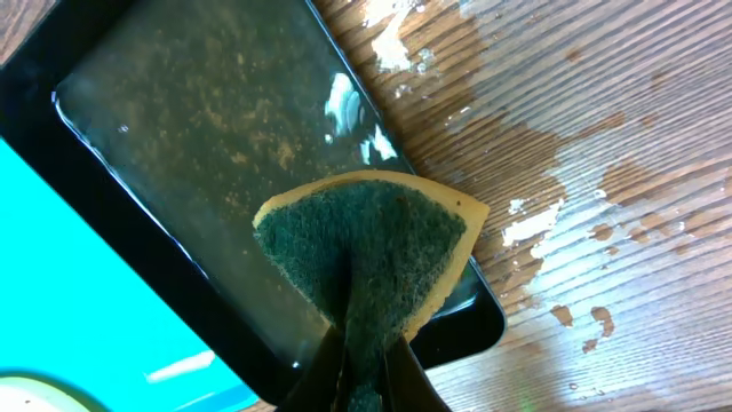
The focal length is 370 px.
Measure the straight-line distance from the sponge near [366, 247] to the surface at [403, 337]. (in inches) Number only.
0.8
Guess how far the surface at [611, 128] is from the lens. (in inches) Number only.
7.5
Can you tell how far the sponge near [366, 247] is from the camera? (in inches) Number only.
3.3
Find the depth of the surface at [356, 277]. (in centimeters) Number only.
8.3
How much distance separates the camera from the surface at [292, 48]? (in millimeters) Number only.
197
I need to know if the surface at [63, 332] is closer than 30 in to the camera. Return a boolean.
true
